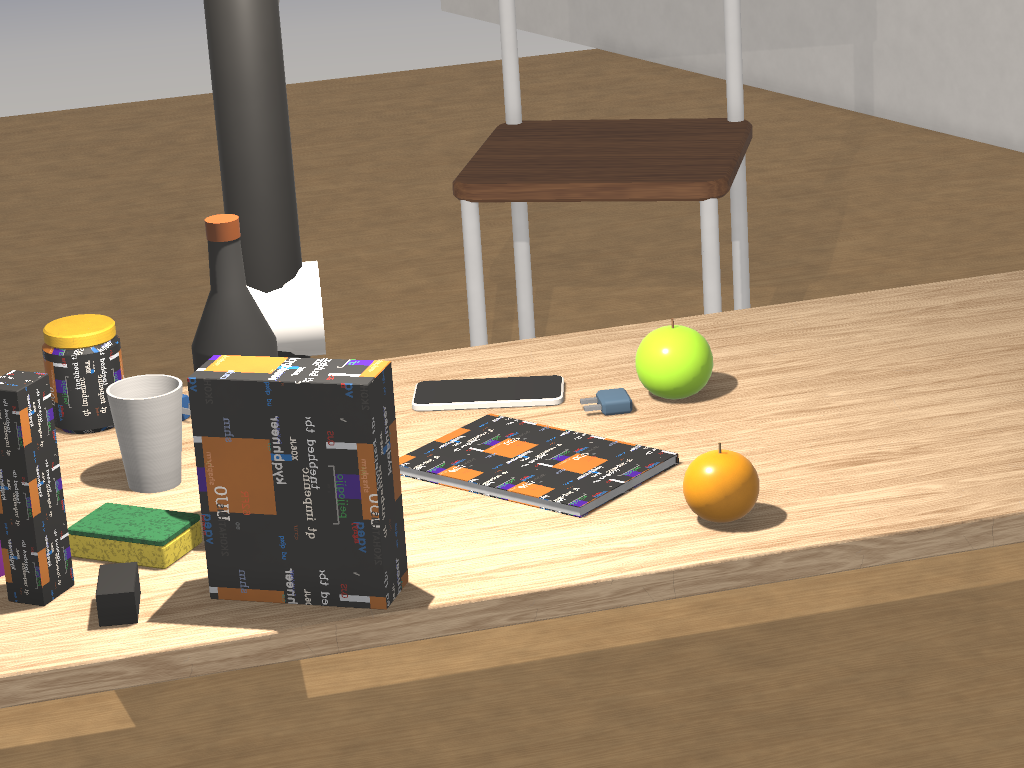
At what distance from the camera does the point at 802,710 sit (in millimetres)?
3414

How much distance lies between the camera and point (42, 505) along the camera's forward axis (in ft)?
7.553

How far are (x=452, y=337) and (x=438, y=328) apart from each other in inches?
2.56

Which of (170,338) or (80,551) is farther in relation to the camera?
(170,338)

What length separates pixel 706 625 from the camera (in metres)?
3.676

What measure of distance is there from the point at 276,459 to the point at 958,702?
1434 mm

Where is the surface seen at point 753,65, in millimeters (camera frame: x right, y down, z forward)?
(604, -797, 6679)

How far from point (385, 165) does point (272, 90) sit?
3638mm

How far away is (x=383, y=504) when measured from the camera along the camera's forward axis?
2249 mm

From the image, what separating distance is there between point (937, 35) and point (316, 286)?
374.6 cm

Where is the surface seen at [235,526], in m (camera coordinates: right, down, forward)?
(-0.236, 0.122, 2.280)

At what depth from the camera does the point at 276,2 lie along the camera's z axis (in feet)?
8.331

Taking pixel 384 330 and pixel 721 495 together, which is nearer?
pixel 721 495

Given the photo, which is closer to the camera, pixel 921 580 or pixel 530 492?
pixel 530 492

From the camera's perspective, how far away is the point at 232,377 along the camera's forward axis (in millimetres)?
2238

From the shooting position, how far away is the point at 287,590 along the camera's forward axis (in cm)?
228.7

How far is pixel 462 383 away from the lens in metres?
2.783
